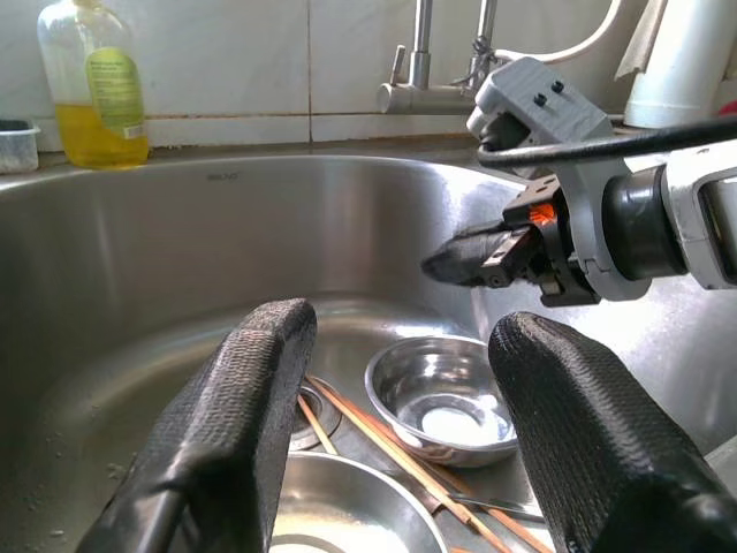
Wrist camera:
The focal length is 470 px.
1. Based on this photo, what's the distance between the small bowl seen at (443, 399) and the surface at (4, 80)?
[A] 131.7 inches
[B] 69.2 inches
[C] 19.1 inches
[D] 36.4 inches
[C] 19.1 inches
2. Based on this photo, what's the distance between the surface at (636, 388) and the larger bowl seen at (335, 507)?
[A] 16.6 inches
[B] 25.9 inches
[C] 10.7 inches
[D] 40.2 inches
[C] 10.7 inches
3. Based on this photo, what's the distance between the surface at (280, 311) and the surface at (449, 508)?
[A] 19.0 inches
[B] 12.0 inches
[B] 12.0 inches
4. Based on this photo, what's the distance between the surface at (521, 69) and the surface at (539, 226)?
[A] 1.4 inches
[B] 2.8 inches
[B] 2.8 inches
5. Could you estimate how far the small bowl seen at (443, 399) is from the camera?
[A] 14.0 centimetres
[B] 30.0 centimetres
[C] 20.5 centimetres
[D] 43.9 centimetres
[D] 43.9 centimetres
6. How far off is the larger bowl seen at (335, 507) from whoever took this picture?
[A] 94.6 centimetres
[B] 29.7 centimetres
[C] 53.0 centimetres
[B] 29.7 centimetres
